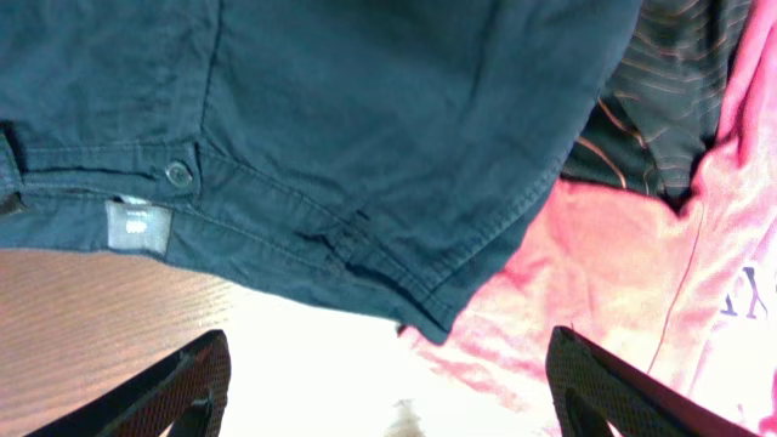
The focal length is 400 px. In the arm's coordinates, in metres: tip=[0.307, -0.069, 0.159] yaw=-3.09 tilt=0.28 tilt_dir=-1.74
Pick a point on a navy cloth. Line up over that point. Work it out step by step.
Navy cloth: pixel (344, 131)
Going straight down, the gripper lands at: (370, 231)
Error right in the picture ≈ -0.017 m
Error up in the picture ≈ 0.064 m
Picture right, in the arm's axes = (cos(yaw), sin(yaw)) = (cos(-3.09), sin(-3.09)) = (-0.999, -0.052)
Picture up, in the arm's axes = (-sin(yaw), cos(yaw)) = (0.052, -0.999)
Move = error right * picture right + error up * picture up = -0.017 * (-0.999, -0.052) + 0.064 * (0.052, -0.999) = (0.020, -0.063) m
Goal = tip + move = (0.307, -0.069) + (0.020, -0.063) = (0.327, -0.132) m
Distance to move = sqrt(0.020^2 + (-0.063)^2) = 0.066 m
Already lined up (within 0.02 m)? 0.066 >= 0.02, so no
